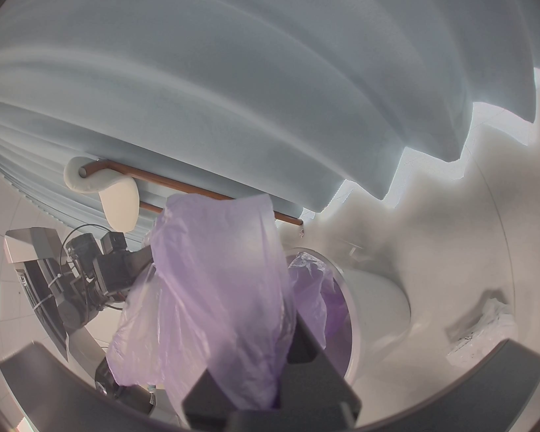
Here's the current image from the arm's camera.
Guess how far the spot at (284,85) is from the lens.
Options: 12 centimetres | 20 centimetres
20 centimetres
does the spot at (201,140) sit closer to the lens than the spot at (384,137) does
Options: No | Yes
No
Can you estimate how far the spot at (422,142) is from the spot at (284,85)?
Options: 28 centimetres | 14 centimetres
28 centimetres
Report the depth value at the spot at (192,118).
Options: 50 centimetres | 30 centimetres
30 centimetres
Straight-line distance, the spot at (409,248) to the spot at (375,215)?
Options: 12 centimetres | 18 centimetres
12 centimetres
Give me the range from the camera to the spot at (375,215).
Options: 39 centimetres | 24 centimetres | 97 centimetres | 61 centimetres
39 centimetres
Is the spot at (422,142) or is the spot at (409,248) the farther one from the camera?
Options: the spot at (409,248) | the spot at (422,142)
the spot at (409,248)
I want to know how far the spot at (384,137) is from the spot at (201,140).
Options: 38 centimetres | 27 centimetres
38 centimetres
